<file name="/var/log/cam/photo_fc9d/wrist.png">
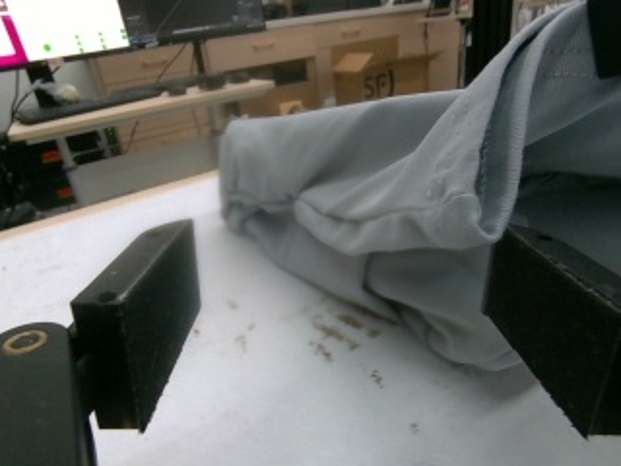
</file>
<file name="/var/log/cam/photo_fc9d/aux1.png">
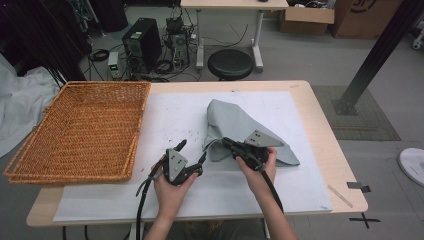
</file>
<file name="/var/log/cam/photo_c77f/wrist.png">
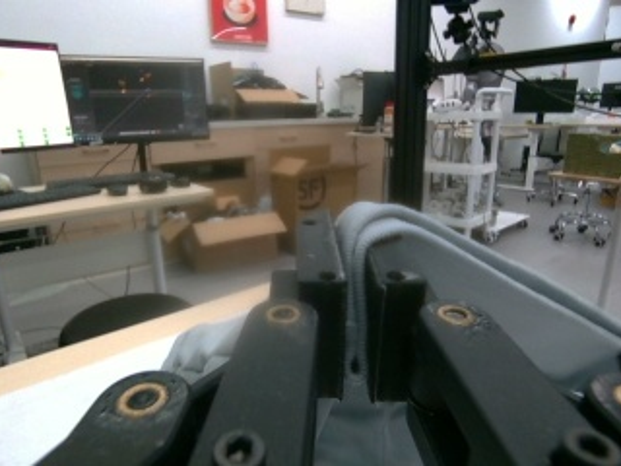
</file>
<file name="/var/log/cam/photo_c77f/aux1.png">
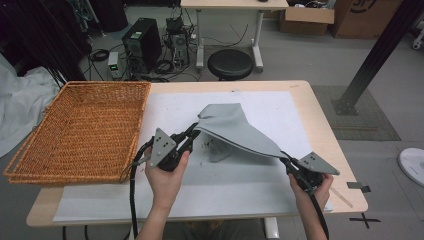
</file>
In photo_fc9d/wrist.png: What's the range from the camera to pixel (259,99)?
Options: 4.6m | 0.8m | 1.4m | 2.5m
2.5m
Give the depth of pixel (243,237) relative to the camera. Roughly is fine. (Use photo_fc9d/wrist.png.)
0.3m
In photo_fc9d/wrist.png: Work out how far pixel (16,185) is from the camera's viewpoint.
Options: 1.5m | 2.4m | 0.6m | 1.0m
2.4m
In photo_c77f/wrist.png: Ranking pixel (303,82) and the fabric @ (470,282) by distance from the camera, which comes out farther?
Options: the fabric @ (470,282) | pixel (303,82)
pixel (303,82)
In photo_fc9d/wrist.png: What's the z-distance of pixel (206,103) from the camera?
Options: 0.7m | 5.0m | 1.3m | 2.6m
1.3m
